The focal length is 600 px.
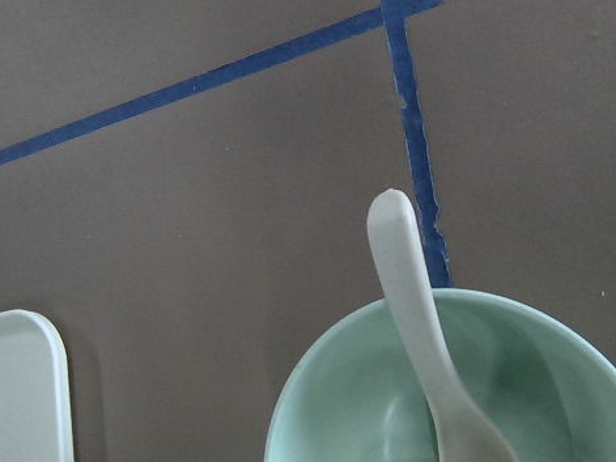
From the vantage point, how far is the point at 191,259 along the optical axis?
0.33 m

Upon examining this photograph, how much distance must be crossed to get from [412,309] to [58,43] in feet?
0.98

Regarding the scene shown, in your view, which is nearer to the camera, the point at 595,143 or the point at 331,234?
the point at 595,143

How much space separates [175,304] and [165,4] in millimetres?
172

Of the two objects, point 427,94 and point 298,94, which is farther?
point 298,94

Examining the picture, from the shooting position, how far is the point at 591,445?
0.22m

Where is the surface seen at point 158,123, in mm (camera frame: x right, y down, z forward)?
(-84, -60, 347)

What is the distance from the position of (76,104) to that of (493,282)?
27.2cm

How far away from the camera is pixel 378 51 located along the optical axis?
28.8 centimetres

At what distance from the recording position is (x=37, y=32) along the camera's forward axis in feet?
1.32

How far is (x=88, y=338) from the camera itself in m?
0.35

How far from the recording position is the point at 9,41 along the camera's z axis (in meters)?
0.41

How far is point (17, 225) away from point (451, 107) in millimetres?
280

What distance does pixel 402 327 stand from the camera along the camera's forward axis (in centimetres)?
22.3

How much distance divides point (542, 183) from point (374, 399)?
0.376ft

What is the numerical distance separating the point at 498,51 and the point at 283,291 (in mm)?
148

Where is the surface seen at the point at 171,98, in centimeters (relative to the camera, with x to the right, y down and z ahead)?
(-7.6, -7.4, 34.5)

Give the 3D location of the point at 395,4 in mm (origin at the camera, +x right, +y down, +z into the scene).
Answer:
(41, -106, 286)

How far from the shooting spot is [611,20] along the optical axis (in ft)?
0.79

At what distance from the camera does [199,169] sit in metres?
0.33

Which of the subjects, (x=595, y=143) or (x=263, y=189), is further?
(x=263, y=189)

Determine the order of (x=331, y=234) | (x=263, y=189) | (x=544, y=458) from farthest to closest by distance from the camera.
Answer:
(x=263, y=189) → (x=331, y=234) → (x=544, y=458)

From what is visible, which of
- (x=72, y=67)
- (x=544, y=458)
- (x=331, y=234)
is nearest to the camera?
(x=544, y=458)
